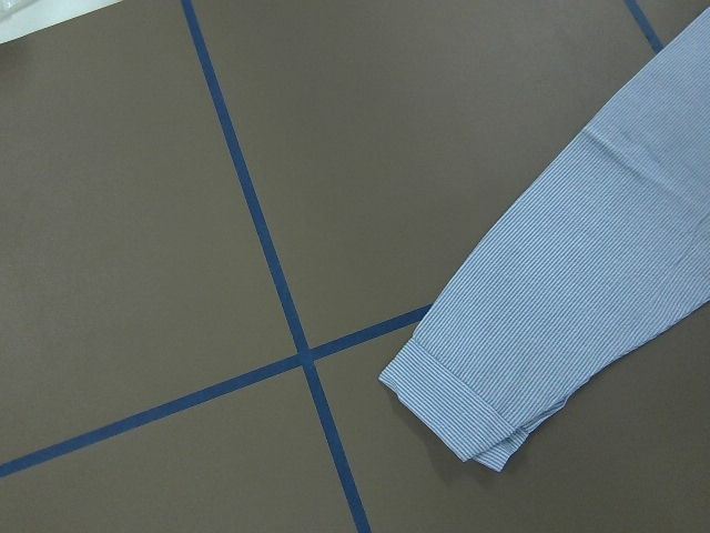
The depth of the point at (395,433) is 0.404 m.
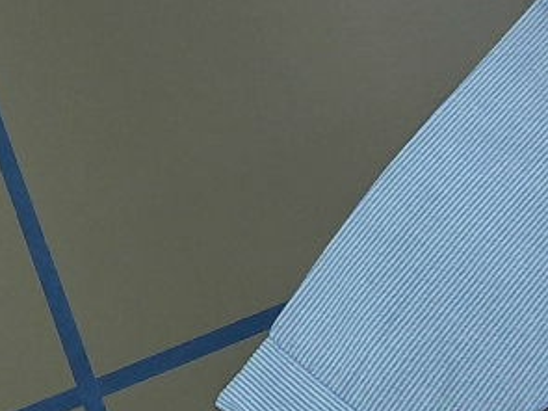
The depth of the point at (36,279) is 0.444 m.
